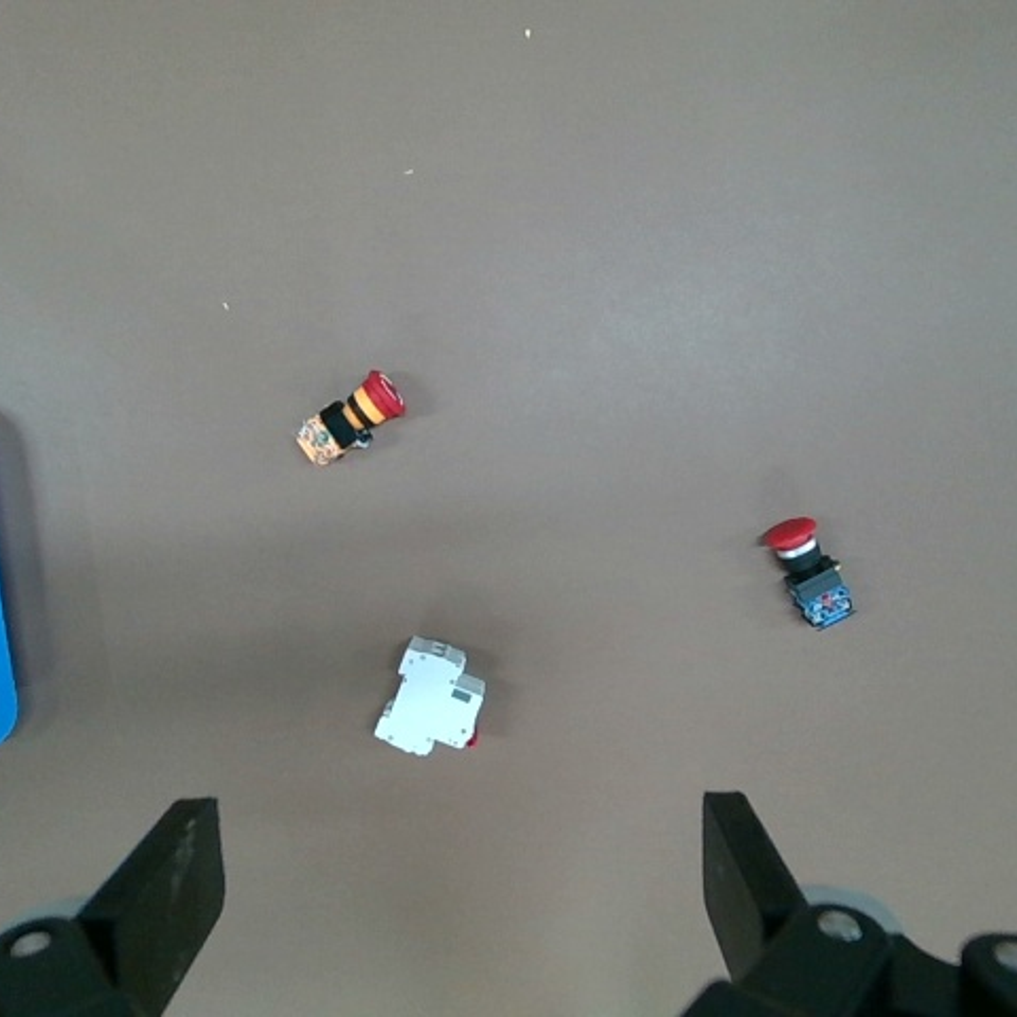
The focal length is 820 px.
Determine the physical width of the white breaker. Tell me briefly.
Answer:
A grasp on the white breaker requires a jaw opening of about 2.4 inches.
